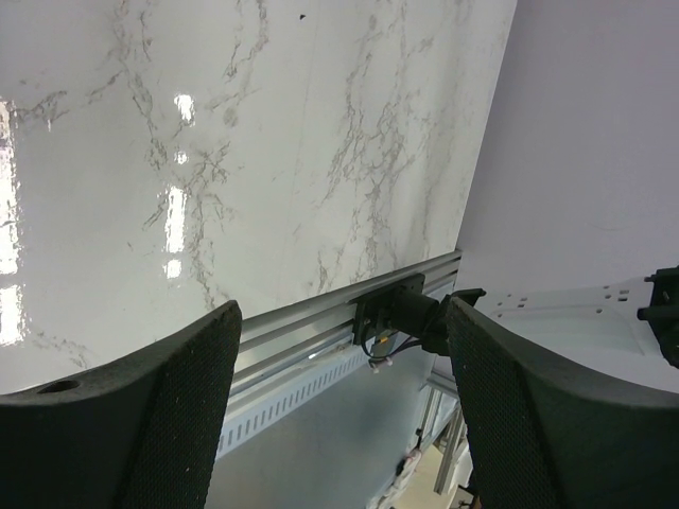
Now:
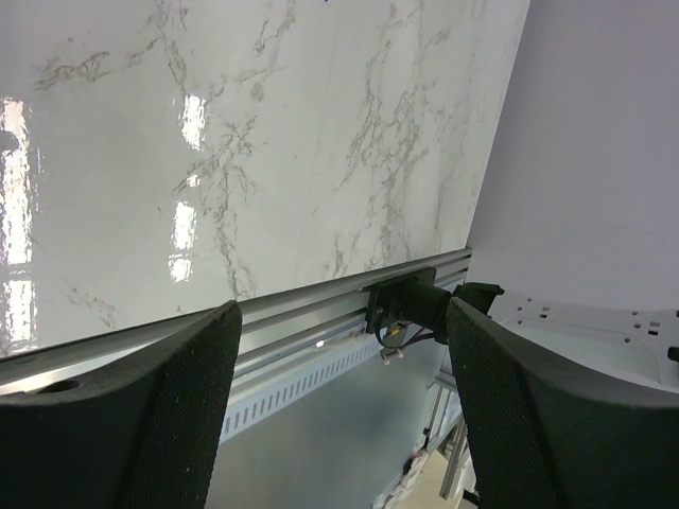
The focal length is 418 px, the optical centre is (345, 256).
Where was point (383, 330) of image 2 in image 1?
[370, 340]
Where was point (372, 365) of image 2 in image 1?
[361, 374]
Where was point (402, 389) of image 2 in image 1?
[393, 394]
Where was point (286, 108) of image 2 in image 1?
[262, 131]
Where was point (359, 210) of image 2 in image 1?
[342, 225]
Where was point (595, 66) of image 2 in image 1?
[583, 67]
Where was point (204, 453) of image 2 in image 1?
on the gripper
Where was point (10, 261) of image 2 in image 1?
out of view
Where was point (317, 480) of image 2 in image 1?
[308, 491]
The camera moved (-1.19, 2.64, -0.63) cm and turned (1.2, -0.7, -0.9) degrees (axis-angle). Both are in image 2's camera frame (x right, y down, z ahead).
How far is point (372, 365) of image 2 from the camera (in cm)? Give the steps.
Match in image 1: (361, 374)
Lens distortion: small
Without the rotation = (361, 374) rotated by (-1.2, 0.7, 0.9) degrees = (364, 384)
Parallax in y = 384 - 365 = 19 px
Pixels from centre = 384 - 256 = 128 px
Depth = (focal length * move down - pixels from centre * move ahead) / parallax = (418 * 2.64 - 128 * (-0.63)) / 19 = (1103.52 - (-80.64)) / 19 = 1184.16 / 19 = 62.3 cm
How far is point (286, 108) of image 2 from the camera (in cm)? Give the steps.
Match in image 1: (262, 131)
Lens distortion: small
Without the rotation = (262, 131) rotated by (-1.2, 0.7, 0.9) degrees = (270, 140)
Parallax in y = 140 - 108 = 32 px
Pixels from centre = 140 - 256 = -116 px
Depth = (focal length * move down - pixels from centre * move ahead) / parallax = (418 * 2.64 - (-116) * (-0.63)) / 32 = (1103.52 - 73.08) / 32 = 1030.44 / 32 = 32.2 cm
